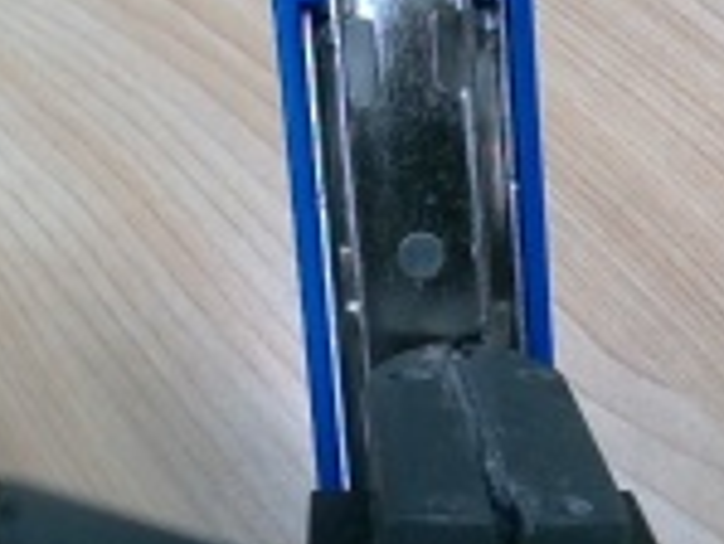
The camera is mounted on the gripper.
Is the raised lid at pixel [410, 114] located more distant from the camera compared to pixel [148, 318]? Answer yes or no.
no
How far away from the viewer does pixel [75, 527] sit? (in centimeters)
11.4 cm
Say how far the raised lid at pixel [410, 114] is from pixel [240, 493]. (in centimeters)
9.8 cm
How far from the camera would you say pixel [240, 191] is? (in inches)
9.1 in
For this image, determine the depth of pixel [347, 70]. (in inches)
4.2 in
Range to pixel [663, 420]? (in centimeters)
18.5 cm
